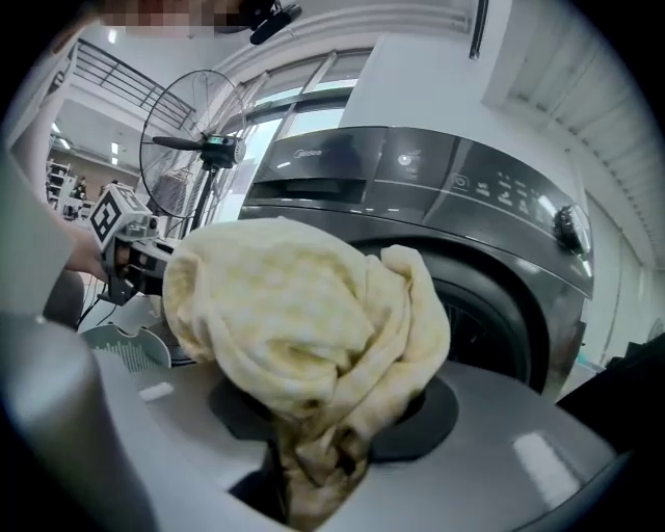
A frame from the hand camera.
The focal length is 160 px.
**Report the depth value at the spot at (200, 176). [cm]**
The spot at (200, 176) sits about 187.1 centimetres away.

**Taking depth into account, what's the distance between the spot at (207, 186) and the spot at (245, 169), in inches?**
Straight line: 57.1 inches.

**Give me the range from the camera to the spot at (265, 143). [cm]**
Maybe 160.1 centimetres.

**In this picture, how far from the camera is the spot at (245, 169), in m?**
Its depth is about 1.659 metres.

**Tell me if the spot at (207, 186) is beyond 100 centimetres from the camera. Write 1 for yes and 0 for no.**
0

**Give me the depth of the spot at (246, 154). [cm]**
Approximately 169.4 centimetres.

